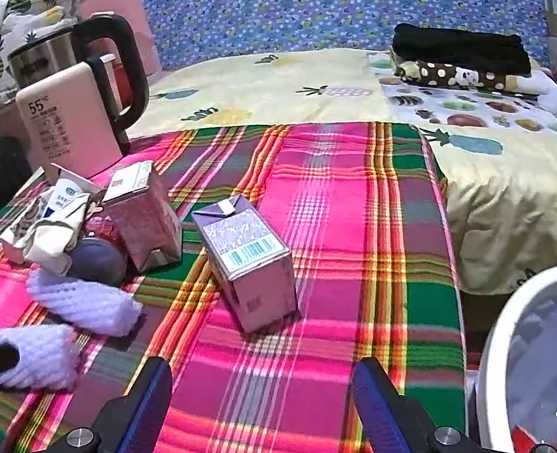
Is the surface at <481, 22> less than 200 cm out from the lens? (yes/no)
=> Yes.
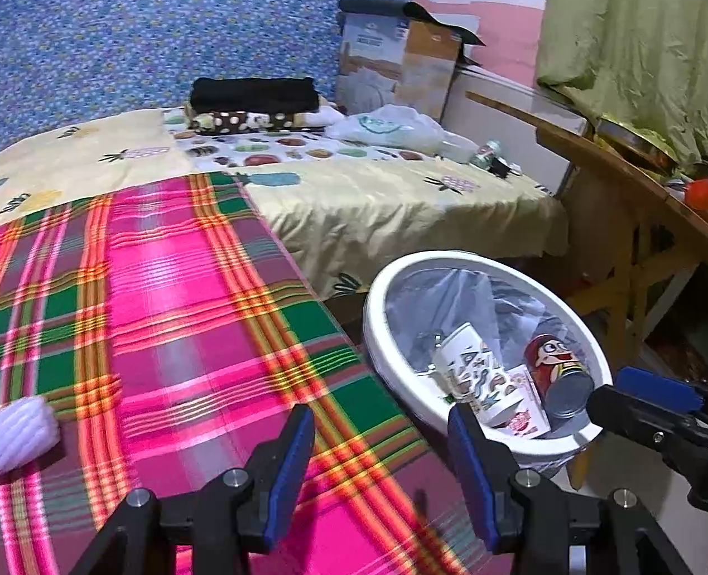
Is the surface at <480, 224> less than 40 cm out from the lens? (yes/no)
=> No.
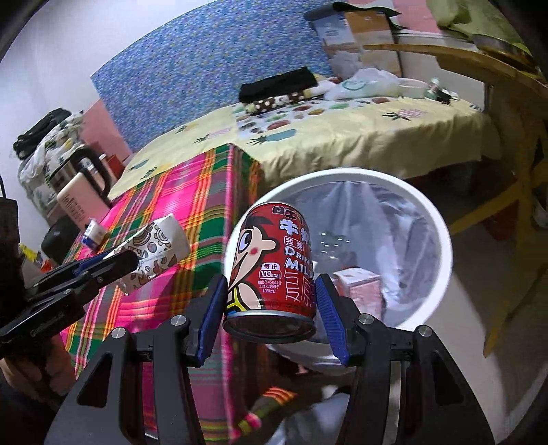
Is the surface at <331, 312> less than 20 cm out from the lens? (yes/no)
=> Yes.
